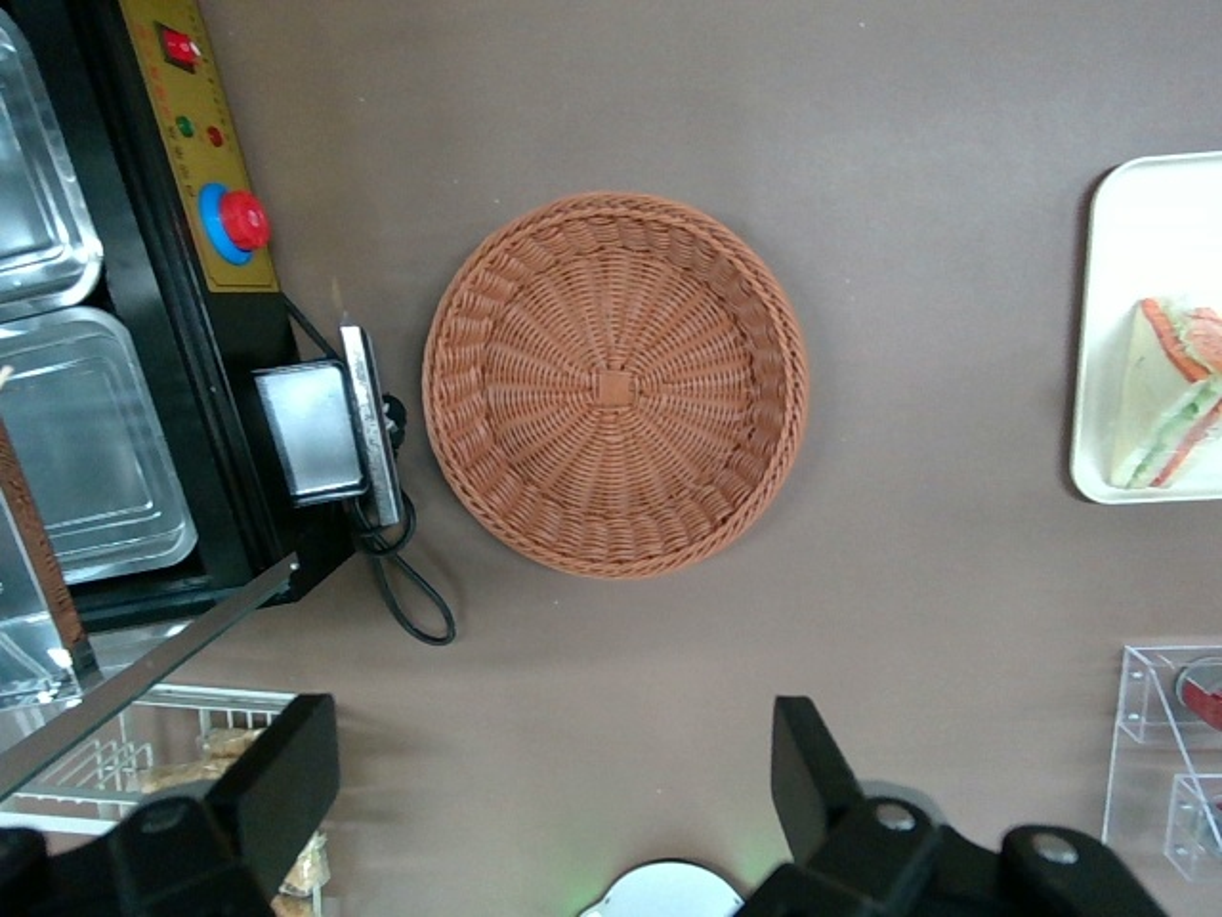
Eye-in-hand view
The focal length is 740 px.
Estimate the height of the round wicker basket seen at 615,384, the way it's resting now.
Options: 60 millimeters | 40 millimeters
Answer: 60 millimeters
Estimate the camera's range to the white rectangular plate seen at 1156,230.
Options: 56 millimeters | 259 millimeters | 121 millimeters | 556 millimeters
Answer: 556 millimeters
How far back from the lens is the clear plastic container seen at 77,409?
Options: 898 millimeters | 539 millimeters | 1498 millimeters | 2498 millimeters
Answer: 539 millimeters
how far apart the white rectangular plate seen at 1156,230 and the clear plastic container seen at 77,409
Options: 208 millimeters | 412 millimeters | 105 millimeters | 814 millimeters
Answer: 814 millimeters
